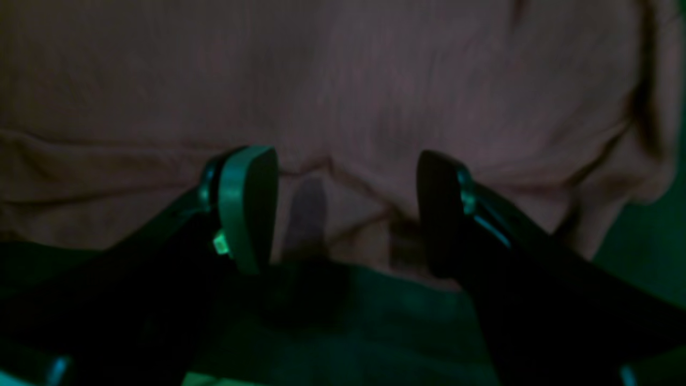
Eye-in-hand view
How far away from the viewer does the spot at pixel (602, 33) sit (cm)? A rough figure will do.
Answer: It's roughly 14 centimetres from the lens.
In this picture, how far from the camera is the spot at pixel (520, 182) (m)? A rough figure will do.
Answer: About 0.15 metres from the camera.
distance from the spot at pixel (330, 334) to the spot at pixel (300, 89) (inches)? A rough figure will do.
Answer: I get 6 inches.
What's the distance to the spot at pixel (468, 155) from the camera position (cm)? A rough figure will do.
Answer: Depth: 16 centimetres.
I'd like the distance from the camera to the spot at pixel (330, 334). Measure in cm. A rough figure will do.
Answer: It's 18 centimetres away.
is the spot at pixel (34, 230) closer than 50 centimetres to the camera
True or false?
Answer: true
